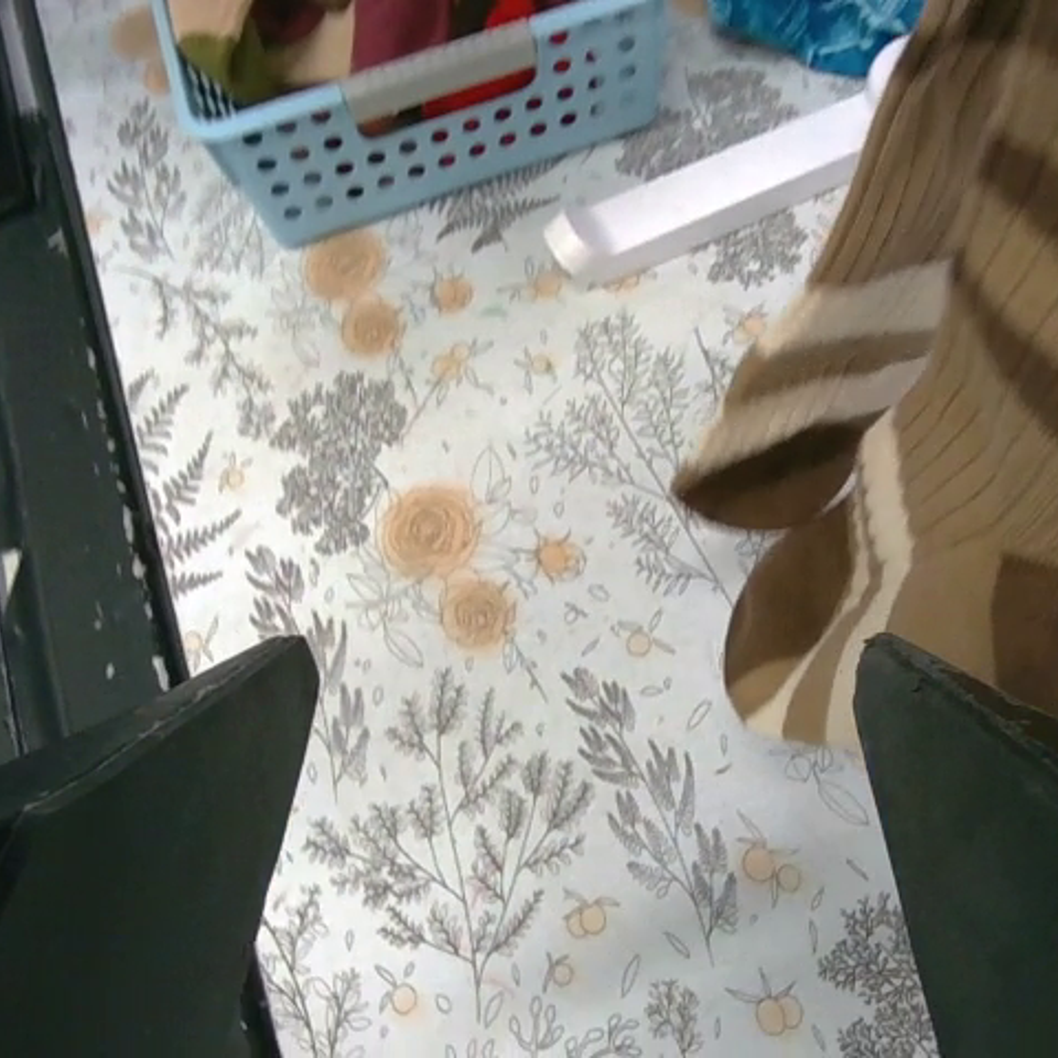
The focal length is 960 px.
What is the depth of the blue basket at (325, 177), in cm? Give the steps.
True size ≈ 19.9 cm
Edge pixels: (207, 149), (656, 99)
Apparent size = √((656 − 207)² + (149 − 99)²) = 452 px
Depth = focal length × true size ÷ apparent size = 960 × 19.9 ÷ 452 = 42.3 cm
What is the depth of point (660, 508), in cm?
38.2
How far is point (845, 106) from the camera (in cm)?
42.5
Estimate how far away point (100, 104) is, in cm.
50.4
